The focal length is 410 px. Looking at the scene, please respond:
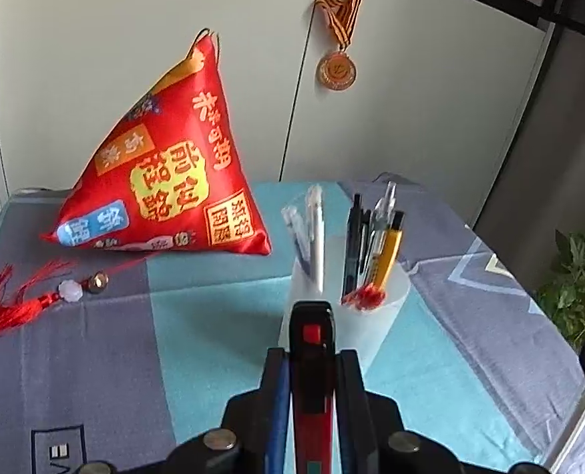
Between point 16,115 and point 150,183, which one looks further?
point 16,115

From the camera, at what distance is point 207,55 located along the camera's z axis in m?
0.331

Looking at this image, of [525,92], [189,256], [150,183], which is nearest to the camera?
[150,183]

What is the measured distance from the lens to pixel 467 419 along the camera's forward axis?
28.0 centimetres

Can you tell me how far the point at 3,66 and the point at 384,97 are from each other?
0.668m

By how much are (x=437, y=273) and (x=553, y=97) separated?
68.2 cm

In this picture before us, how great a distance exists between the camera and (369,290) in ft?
0.724

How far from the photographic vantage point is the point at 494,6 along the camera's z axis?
65.5 centimetres

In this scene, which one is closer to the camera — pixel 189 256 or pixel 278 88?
pixel 189 256

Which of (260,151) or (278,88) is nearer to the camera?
(278,88)

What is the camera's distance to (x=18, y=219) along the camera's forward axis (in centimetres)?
37.7

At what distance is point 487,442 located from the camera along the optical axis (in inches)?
10.35

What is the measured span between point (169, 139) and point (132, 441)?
0.223 m

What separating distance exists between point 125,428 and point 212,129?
237mm

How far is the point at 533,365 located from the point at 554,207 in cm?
61.9

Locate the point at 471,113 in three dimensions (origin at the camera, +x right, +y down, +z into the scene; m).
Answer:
(0.376, -0.268, 0.784)

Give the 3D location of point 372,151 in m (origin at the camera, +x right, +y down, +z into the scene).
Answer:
(0.157, -0.169, 0.784)

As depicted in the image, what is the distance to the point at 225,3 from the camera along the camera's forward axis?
1.781ft

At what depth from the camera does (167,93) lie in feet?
1.035

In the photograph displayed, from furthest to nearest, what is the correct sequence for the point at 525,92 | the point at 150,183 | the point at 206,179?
the point at 525,92, the point at 206,179, the point at 150,183

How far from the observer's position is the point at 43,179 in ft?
2.051

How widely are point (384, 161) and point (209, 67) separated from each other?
0.542 metres

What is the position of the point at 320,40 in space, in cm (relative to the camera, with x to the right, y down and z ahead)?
(4.3, -32.5, 62.0)
